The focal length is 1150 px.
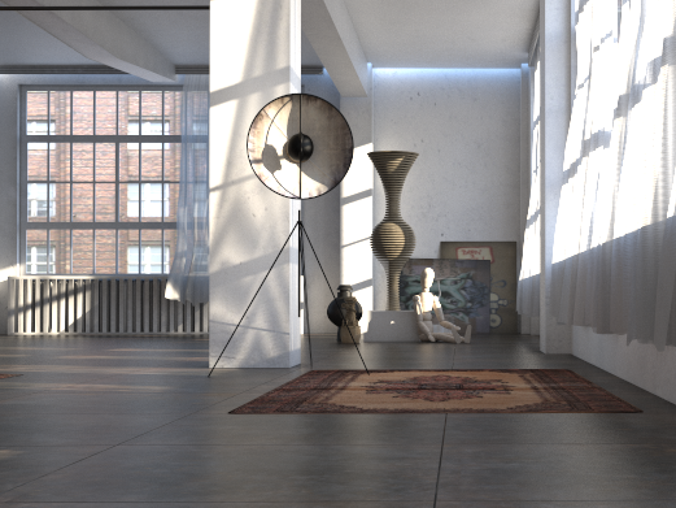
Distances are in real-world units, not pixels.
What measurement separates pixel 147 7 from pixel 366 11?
10.7 feet

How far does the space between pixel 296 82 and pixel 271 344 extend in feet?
6.61

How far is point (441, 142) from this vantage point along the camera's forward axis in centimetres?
1736

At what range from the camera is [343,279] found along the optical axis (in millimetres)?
17057

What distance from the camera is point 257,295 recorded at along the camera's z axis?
28.0 ft

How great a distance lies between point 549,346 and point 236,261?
3288mm

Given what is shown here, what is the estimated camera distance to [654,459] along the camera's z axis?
3.41 meters

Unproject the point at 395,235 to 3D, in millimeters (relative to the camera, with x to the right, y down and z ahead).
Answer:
(697, -220, 14004)

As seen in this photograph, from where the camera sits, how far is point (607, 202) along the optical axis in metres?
6.07

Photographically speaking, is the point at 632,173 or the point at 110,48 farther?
the point at 110,48

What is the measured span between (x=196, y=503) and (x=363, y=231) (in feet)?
46.9

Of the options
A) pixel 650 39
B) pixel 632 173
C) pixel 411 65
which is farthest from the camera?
pixel 411 65

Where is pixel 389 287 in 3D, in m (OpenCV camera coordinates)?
(0.64, 0.42, 14.21)

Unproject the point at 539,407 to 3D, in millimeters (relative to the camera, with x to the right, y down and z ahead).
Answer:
(902, 689, 5090)

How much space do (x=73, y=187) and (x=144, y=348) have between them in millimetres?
6451

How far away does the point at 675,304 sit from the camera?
456cm

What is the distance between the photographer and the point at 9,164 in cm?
1804

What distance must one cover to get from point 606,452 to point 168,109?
48.8 ft

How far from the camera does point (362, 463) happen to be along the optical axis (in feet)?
11.3

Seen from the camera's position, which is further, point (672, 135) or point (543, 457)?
point (672, 135)

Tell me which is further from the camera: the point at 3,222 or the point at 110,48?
the point at 3,222

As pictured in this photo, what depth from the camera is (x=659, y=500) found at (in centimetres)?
270

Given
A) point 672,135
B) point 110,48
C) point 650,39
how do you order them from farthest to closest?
point 110,48
point 650,39
point 672,135
